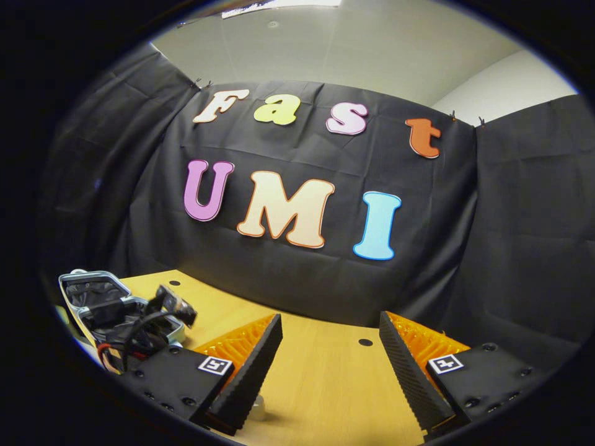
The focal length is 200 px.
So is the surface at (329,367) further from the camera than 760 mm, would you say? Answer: No.
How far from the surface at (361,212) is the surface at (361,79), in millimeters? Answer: 2818
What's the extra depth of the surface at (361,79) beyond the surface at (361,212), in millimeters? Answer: 1327
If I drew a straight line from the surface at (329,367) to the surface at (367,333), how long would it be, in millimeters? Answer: 317
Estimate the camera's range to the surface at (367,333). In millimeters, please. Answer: 686
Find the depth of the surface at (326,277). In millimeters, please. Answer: 794
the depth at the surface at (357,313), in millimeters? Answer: 758
